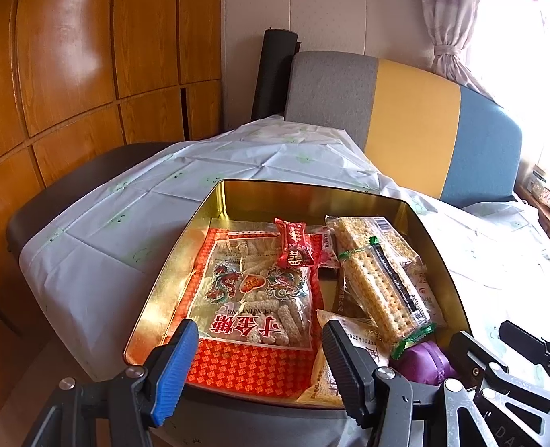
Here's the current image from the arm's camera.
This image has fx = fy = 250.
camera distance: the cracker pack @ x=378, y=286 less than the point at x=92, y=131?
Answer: yes
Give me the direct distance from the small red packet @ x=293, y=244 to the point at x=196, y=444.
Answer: 20.4cm
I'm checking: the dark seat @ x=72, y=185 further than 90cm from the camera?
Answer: no
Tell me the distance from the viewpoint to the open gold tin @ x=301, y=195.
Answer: 34.2cm
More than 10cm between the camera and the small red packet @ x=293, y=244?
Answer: yes
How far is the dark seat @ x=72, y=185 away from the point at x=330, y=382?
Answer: 72.7cm
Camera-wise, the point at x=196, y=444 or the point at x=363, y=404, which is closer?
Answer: the point at x=363, y=404
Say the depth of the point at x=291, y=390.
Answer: 15.6cm
